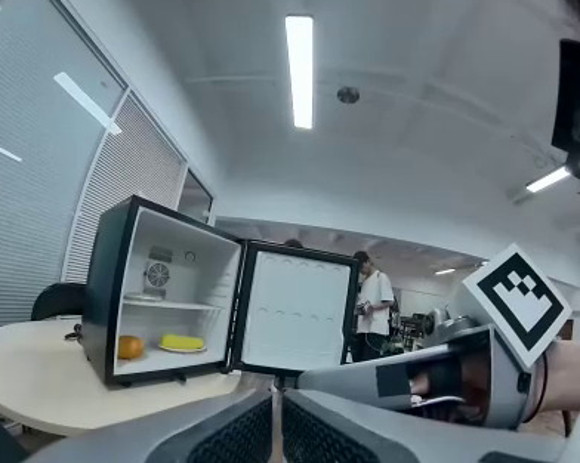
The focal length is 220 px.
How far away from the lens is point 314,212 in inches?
122.78

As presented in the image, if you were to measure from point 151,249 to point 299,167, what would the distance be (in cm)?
283.9

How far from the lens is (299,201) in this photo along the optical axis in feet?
10.390

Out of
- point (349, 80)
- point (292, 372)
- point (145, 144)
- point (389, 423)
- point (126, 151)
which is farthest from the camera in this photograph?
point (349, 80)

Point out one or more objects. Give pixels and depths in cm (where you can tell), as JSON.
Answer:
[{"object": "orange", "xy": [130, 346], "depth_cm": 44.7}, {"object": "person", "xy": [370, 303]}, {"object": "banana", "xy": [182, 343], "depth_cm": 61.6}]

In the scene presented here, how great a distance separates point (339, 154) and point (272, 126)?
40.95 inches

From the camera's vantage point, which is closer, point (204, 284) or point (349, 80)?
point (204, 284)

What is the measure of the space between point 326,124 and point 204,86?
1.662 m

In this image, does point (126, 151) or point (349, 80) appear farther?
point (349, 80)

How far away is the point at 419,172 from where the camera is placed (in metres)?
3.149

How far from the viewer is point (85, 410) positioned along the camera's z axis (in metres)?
0.245

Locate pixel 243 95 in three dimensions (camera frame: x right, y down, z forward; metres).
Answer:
(-0.566, -1.768, 2.714)

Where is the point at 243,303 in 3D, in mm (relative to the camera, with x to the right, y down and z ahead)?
(-153, 236, 694)

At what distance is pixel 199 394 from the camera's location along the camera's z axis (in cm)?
46.0

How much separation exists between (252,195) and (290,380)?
285.7 cm

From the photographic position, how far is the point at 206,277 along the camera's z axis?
0.800 m

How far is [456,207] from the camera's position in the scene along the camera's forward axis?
3.035 m

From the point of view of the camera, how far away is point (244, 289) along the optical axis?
2.321 feet
